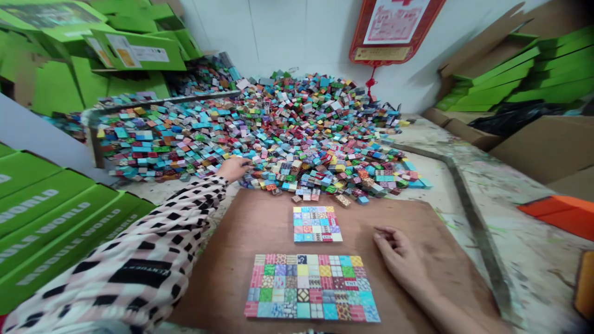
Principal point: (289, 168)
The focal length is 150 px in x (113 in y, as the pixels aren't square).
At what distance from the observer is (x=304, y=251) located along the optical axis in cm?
31.1

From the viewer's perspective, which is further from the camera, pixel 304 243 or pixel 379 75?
pixel 379 75

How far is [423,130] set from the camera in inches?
30.67

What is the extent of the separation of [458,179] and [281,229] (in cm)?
56.8

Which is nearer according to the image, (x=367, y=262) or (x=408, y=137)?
(x=367, y=262)

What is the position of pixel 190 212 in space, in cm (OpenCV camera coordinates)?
(-16.1, 9.5, 24.1)

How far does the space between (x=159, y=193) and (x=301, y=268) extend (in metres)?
0.498

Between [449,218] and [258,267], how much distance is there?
474 millimetres

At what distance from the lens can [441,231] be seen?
13.28 inches

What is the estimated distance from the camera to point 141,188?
49.2cm

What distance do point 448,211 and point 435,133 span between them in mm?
624

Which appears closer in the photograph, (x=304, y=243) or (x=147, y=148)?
(x=304, y=243)

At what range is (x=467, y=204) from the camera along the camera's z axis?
0.390 metres

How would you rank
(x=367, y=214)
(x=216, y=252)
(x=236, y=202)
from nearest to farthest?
(x=216, y=252)
(x=367, y=214)
(x=236, y=202)

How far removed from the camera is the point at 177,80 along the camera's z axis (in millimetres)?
691

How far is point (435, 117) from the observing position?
86.7 cm

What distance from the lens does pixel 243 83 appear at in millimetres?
825

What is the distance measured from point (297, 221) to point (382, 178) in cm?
26.7

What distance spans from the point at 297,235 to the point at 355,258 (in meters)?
0.119

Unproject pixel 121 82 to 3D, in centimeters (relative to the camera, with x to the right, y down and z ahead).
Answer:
(-65.0, -44.6, 57.1)

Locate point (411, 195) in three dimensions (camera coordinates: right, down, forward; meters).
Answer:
(0.354, 0.102, 0.425)

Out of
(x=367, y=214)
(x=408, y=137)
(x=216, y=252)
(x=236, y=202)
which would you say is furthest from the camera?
(x=408, y=137)

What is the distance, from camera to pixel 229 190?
1.505 ft
